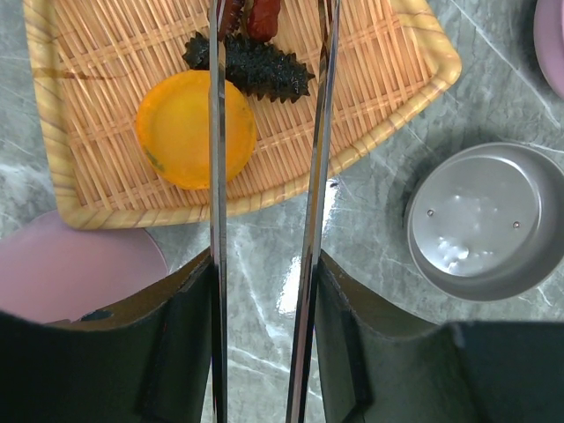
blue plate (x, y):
can't see any blue plate
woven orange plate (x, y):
(389, 105)
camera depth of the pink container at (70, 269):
6.2 inches
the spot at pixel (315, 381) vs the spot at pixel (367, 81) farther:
the spot at pixel (315, 381)
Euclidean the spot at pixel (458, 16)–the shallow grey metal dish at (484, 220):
5.6 inches
